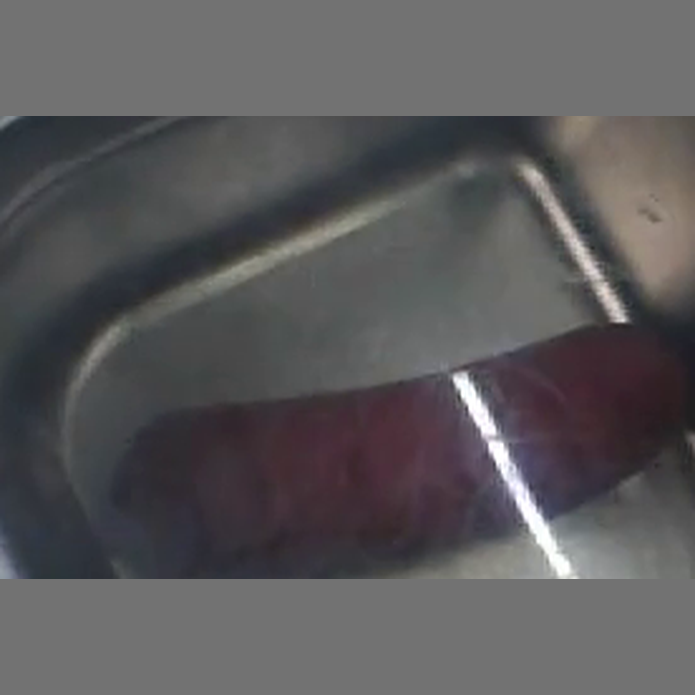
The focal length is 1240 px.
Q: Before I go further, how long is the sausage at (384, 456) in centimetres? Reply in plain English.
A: 9.7 cm, roughly.
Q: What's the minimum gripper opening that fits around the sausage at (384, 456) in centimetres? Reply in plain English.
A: I'd say 2.8 cm.
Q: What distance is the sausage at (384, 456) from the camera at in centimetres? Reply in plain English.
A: Its depth is about 18.8 cm.
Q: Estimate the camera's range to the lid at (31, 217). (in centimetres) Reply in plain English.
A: That's 16.5 cm.
